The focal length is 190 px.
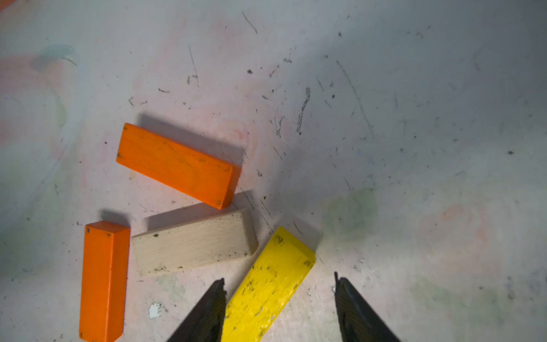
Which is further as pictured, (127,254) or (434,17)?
(127,254)

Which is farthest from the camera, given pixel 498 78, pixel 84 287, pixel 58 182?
pixel 58 182

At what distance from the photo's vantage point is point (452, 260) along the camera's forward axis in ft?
0.359

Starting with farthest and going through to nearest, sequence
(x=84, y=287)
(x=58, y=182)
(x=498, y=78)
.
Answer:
(x=58, y=182), (x=84, y=287), (x=498, y=78)

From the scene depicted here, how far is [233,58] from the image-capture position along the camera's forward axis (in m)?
0.135

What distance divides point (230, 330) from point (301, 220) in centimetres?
8.3

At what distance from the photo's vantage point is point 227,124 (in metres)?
0.138

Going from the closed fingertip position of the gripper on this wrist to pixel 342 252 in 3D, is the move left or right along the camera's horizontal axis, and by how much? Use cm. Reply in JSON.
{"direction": "right", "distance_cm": 4.2}

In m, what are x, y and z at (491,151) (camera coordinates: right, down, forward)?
(0.117, -0.013, 0.104)

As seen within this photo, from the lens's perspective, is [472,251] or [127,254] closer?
[472,251]

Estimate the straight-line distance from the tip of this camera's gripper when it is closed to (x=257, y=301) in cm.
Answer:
4.0

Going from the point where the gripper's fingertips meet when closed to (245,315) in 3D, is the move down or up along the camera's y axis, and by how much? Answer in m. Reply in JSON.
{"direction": "down", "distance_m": 0.034}

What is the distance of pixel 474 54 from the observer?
0.104 meters

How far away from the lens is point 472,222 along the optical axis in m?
0.107

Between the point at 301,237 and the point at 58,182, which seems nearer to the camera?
the point at 301,237

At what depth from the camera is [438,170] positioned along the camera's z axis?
110 mm

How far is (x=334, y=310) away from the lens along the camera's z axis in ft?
0.411

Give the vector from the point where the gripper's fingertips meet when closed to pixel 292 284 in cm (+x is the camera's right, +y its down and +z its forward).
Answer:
(1.0, 1.1, 2.4)

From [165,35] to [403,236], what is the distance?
212 millimetres

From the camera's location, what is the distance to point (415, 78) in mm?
110

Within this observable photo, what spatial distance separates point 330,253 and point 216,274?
85 mm

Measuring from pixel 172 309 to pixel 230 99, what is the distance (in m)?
0.161

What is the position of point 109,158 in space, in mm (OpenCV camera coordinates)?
(-142, -15, 164)

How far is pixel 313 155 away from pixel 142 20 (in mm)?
168

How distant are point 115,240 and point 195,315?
121 millimetres

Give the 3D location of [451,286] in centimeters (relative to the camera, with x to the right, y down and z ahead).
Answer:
(10.1, 5.9, 11.0)

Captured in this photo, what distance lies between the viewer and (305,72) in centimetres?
12.3
